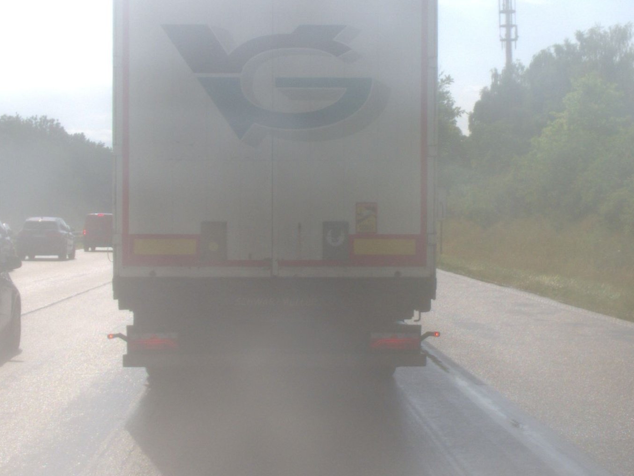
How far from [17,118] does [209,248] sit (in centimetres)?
177

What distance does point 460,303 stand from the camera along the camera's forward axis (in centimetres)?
1233

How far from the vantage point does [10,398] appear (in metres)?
13.3

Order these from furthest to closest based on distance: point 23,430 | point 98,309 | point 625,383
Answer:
point 625,383
point 98,309
point 23,430

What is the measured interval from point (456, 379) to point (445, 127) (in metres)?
1.93

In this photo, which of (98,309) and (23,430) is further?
(98,309)

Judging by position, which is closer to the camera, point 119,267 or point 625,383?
point 119,267

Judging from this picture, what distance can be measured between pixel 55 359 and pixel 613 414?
4373mm

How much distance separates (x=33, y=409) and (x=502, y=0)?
15.6 feet

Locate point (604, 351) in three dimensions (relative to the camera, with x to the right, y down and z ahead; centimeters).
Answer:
(338, 133, 1891)

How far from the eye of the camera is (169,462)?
9.91 m

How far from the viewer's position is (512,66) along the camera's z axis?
12.2 m

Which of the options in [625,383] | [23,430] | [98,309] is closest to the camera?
[23,430]

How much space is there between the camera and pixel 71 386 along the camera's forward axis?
12.1 metres

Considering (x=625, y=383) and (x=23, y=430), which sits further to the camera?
(x=625, y=383)

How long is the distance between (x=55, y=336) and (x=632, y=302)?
1793cm

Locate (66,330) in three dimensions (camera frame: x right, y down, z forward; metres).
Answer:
(-1.90, 0.70, 12.09)

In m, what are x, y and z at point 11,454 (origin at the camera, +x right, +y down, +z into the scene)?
(-1.99, 1.40, 10.41)

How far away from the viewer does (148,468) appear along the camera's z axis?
383 inches

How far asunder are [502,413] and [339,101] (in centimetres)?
278

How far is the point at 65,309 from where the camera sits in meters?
12.1

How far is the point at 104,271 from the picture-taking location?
12.3 meters

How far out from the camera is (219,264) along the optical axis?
12322 mm
